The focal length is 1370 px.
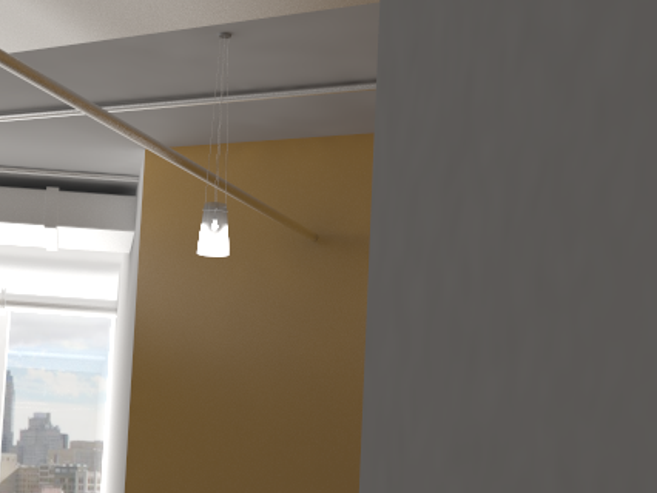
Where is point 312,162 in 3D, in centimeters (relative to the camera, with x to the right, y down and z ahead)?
(-12, -58, 959)

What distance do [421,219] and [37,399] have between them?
16482mm

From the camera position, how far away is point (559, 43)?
45.6 inches

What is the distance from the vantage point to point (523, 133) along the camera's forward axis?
1.23 m

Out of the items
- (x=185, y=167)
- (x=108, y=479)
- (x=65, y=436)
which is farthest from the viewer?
(x=65, y=436)

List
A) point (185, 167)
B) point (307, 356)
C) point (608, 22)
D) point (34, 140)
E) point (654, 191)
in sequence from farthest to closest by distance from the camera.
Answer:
1. point (34, 140)
2. point (307, 356)
3. point (185, 167)
4. point (608, 22)
5. point (654, 191)

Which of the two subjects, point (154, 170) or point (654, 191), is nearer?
point (654, 191)

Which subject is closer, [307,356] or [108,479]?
[307,356]

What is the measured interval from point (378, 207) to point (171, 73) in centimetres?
666

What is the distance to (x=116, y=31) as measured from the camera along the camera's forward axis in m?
6.22

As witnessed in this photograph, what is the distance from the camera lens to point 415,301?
156 cm

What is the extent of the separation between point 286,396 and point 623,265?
841 cm

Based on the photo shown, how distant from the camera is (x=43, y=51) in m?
7.96

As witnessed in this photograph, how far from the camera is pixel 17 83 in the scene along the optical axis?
28.2 feet

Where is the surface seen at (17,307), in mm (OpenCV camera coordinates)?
(-3465, 669, 15021)

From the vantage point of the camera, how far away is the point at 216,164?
32.3 ft

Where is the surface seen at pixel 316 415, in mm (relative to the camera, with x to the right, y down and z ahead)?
(-78, 1138, 9219)

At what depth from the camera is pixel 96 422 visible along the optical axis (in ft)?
57.5

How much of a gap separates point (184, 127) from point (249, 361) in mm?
1678

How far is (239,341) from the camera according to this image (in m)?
9.51

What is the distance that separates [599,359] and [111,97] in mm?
8051

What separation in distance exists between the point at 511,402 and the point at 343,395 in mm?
8032

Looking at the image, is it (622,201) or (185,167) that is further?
(185,167)
